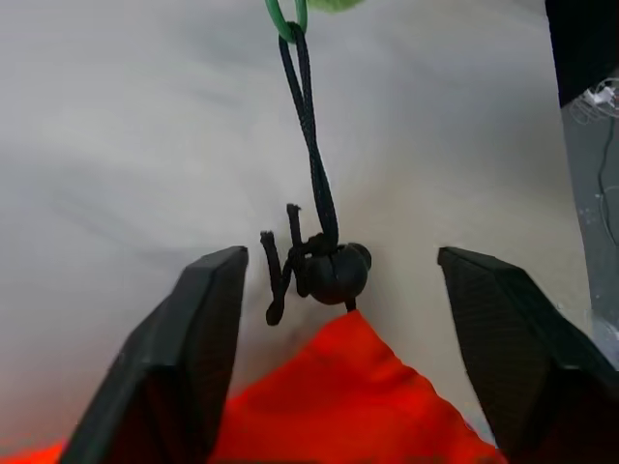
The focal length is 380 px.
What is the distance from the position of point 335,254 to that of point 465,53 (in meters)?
0.177

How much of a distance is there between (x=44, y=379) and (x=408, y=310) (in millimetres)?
98

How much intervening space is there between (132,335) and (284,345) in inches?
1.77

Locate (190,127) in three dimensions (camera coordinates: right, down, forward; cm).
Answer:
(-4.0, -3.7, 13.1)

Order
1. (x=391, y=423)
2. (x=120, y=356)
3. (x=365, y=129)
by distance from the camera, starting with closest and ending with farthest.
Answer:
(x=120, y=356) → (x=391, y=423) → (x=365, y=129)

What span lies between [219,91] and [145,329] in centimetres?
10.4

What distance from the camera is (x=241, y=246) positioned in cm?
11.2

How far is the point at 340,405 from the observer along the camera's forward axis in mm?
96

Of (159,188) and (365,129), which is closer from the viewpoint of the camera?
(159,188)

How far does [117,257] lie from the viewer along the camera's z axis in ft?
0.336

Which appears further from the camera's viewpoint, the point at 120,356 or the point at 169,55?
the point at 169,55

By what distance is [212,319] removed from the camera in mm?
72

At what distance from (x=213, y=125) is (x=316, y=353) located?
0.085 m

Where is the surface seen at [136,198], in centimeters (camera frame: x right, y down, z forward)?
(-5.1, -1.1, 11.3)

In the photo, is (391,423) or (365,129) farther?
(365,129)

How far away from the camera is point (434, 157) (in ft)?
0.542

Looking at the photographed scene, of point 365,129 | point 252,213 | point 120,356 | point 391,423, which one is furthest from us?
point 365,129

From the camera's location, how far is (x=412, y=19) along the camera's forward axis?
215 millimetres

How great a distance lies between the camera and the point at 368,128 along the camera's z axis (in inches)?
6.29

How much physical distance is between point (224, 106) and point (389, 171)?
67 millimetres

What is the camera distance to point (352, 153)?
0.149 meters

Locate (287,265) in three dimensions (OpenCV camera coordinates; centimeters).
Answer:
(-0.6, 0.9, 11.3)

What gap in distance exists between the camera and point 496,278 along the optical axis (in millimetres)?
75
